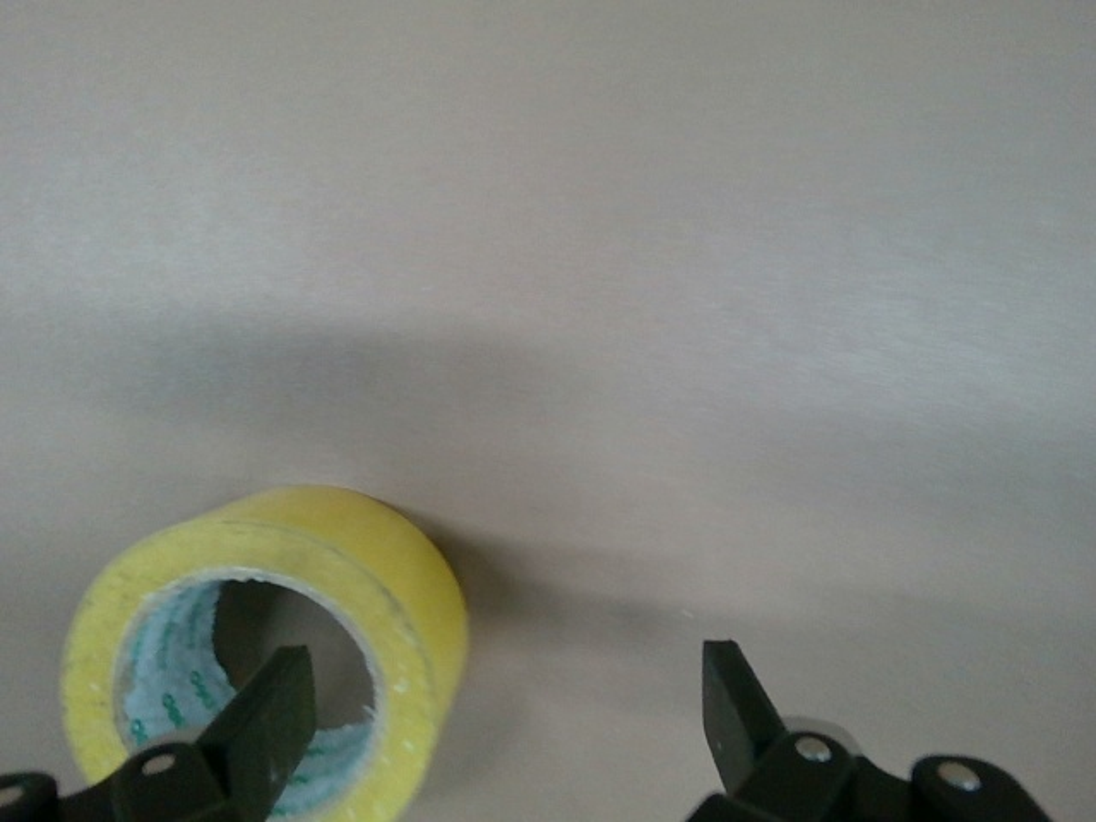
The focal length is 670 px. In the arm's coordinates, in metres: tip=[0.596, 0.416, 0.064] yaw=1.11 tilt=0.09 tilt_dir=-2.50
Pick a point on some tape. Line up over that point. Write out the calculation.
Tape: pixel (142, 677)
Where the gripper would land: (533, 577)
Gap right in the image ~ -0.115 m
Gap up in the image ~ -0.020 m
Image right, in the arm's axes = (cos(yaw), sin(yaw)) = (cos(1.11), sin(1.11)) = (0.445, 0.896)
Image up, in the arm's axes = (-sin(yaw), cos(yaw)) = (-0.896, 0.445)
Move = gap right * image right + gap up * image up = -0.115 * (0.445, 0.896) + (-0.020) * (-0.896, 0.445) = (-0.033, -0.112) m
Target = tip + move = (0.596, 0.416) + (-0.033, -0.112) = (0.563, 0.304) m
Length of the move = sqrt((-0.033)**2 + (-0.112)**2) = 0.117 m
Already lined up (within 0.02 m)? 0.117 >= 0.02, so no
